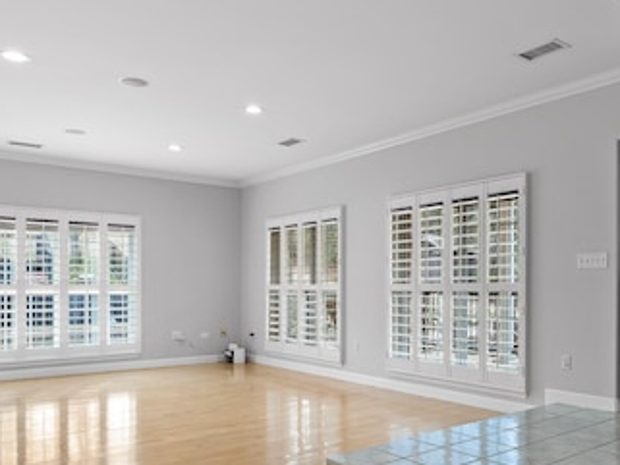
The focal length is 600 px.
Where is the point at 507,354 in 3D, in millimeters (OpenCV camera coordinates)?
(1717, 1060, 4933)

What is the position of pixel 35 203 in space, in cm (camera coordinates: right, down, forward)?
(-324, -31, 794)

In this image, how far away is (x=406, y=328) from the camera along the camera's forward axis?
608cm

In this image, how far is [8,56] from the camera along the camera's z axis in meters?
4.65

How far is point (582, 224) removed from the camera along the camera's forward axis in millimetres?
4444

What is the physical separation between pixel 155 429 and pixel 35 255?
12.9 ft

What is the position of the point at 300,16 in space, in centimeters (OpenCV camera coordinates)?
(-3, -127, 373)

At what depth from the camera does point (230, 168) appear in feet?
27.4

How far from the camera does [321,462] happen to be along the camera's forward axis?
3.64 metres

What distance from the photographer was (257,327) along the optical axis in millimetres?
8786

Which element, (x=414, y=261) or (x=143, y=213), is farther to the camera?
(x=143, y=213)

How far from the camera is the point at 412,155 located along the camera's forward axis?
618 cm

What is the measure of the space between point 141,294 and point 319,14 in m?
5.70

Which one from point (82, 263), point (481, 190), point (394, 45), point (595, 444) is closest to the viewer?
point (595, 444)

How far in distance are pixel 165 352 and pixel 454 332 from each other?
181 inches

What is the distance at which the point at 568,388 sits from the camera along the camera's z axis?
4.42 metres

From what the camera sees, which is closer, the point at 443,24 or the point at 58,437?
the point at 443,24

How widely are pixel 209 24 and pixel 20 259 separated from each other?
499 centimetres

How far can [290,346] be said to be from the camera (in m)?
8.03

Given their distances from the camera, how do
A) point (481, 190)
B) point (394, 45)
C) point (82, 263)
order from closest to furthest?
1. point (394, 45)
2. point (481, 190)
3. point (82, 263)

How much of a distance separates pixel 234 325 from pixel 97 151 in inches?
123

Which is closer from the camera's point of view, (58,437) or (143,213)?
(58,437)

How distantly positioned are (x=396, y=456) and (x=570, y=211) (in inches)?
98.4
